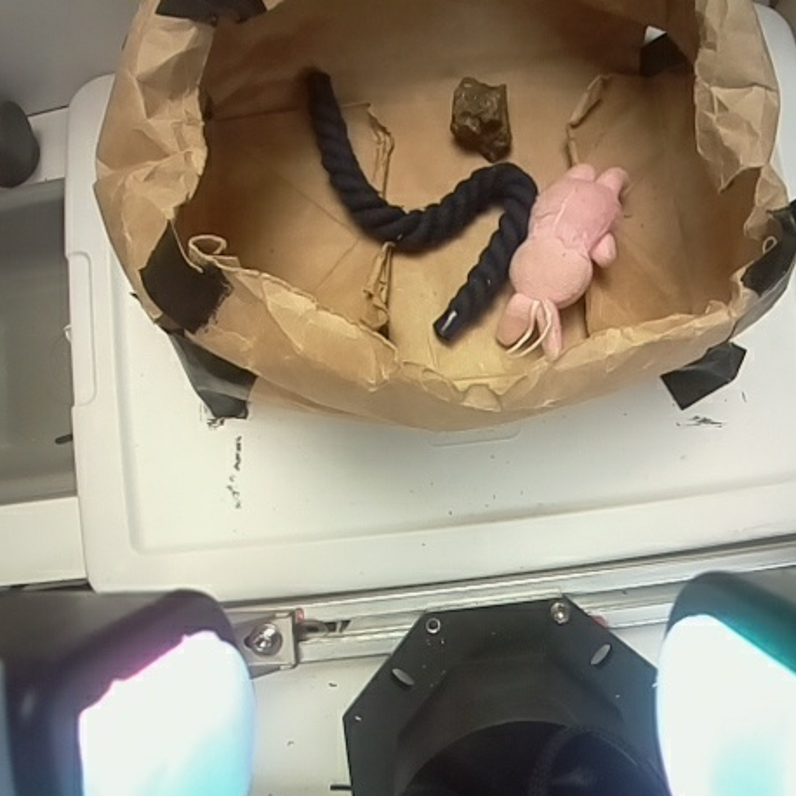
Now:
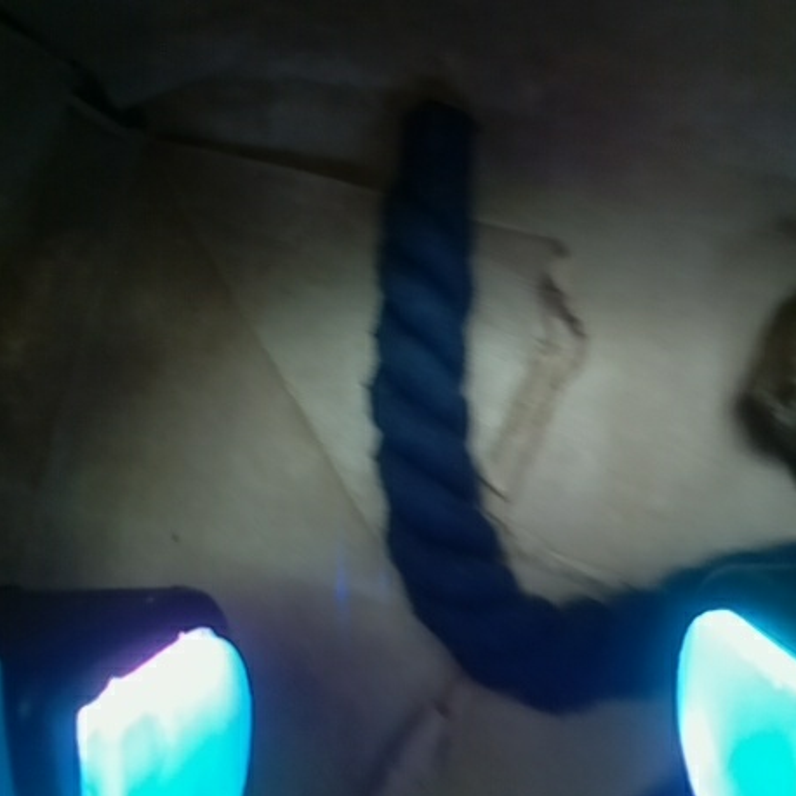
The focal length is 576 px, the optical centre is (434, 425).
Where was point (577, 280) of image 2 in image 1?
[380, 115]
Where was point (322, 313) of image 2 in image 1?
[298, 157]
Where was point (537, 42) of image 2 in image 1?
[338, 43]
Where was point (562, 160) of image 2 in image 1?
[362, 80]
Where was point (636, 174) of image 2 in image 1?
[389, 75]
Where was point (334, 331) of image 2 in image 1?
[304, 162]
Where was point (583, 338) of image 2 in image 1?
[390, 134]
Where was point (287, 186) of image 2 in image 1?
[271, 121]
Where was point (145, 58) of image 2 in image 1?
[219, 85]
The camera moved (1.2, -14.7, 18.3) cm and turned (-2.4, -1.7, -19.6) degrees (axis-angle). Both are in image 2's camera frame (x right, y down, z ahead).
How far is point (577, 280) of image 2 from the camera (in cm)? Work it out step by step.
In image 1: (380, 115)
Lens distortion: small
Without the rotation = (380, 115) rotated by (2.4, 1.7, 19.6) degrees = (510, 86)
Parallax in y = 86 - 280 = -194 px
Pixels from centre = 86 - 425 = -339 px
Depth = (focal length × move down - pixels from centre × move ahead) / parallax = (576 × (-14.7) - (-339) × 18.3) / (-194) = (-8467.2 - (-6203.7)) / (-194) = -2263.5 / (-194) = 11.7 cm
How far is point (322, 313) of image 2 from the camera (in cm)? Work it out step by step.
In image 1: (298, 157)
Lens distortion: small
Without the rotation = (298, 157) rotated by (2.4, 1.7, 19.6) degrees = (416, 101)
Parallax in y = 101 - 313 = -212 px
Pixels from centre = 101 - 425 = -324 px
Depth = (focal length × move down - pixels from centre × move ahead) / parallax = (576 × (-14.7) - (-324) × 18.3) / (-212) = (-8467.2 - (-5929.2)) / (-212) = -2538 / (-212) = 12.0 cm
